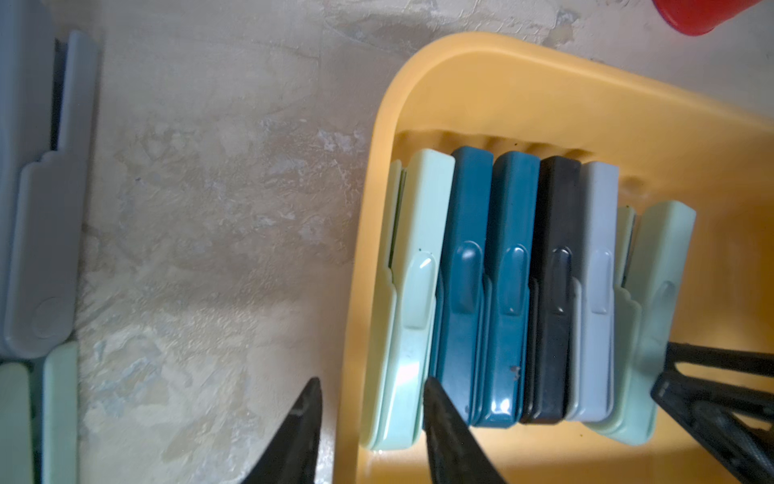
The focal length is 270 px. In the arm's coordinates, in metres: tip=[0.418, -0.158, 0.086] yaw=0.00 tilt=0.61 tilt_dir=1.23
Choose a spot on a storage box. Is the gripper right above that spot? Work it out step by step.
Storage box: pixel (524, 62)
Where the gripper would land: (363, 359)
Error right in the picture ≈ 0.057 m
Error up in the picture ≈ 0.117 m
Picture right, in the arm's axes = (cos(yaw), sin(yaw)) = (cos(0.00), sin(0.00)) = (1.000, 0.000)
Picture up, in the arm's axes = (-sin(yaw), cos(yaw)) = (0.000, 1.000)
Move = error right × picture right + error up × picture up = 0.057 × (1.000, 0.000) + 0.117 × (0.000, 1.000) = (0.057, 0.117) m
Target = tip + move = (0.418, -0.158) + (0.057, 0.117) = (0.475, -0.041) m
Distance to move = √(0.057² + 0.117²) = 0.130 m
Lined up (within 0.02 m)? 0.130 ≥ 0.02, so no
